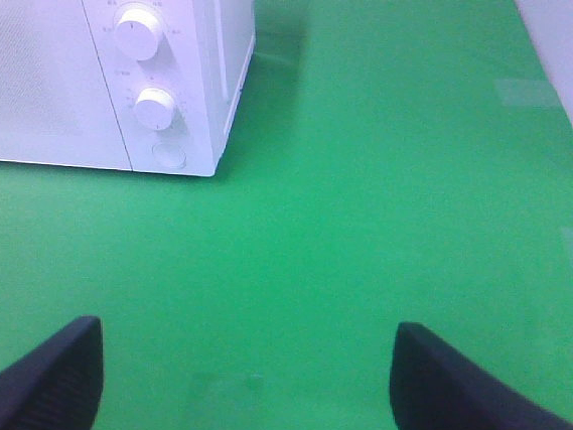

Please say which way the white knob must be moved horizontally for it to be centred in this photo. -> right
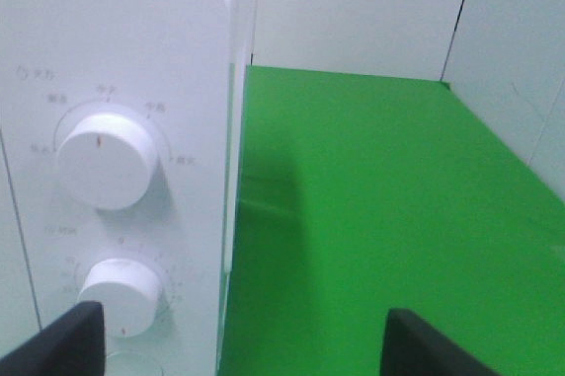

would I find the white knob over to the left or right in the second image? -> left
